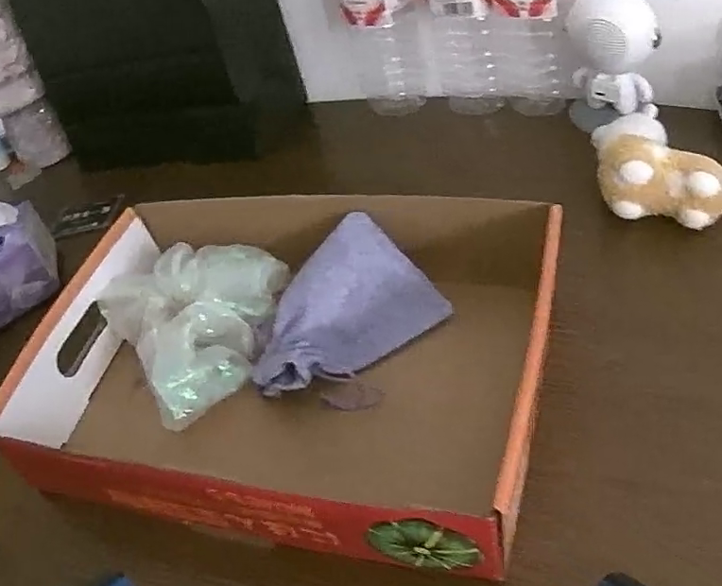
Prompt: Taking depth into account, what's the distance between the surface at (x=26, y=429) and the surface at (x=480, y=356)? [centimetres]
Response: 31 centimetres

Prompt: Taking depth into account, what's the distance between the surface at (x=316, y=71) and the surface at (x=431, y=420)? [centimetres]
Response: 49 centimetres

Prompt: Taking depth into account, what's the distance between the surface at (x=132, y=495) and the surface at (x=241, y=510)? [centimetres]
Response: 8 centimetres

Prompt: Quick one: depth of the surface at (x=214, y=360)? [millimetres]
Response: 453 millimetres

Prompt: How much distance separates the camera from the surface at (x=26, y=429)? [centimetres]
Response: 44 centimetres

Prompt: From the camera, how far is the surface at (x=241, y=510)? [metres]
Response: 0.35 metres

